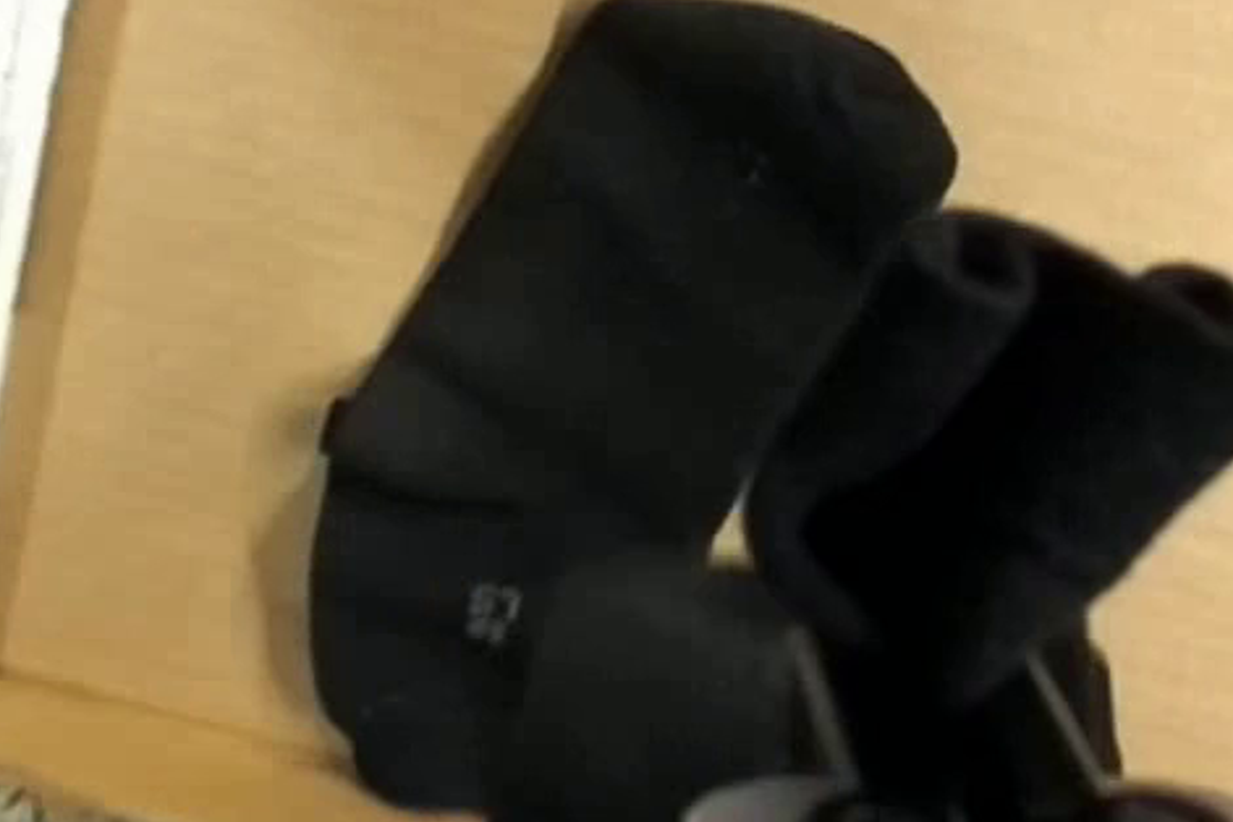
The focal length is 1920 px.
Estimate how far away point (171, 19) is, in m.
0.383
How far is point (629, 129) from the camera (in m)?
0.377
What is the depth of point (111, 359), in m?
0.403
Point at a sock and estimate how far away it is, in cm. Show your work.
Pixel: (723, 166)
Edges: (342, 731), (817, 22)
Size in pixels = sqrt((817 - 342)^2 + (731 - 22)^2) = 853 px
True size ≈ 17.4 cm
Depth = focal length * true size / size in pixels = 1920 * 17.4 / 853 = 39.2 cm
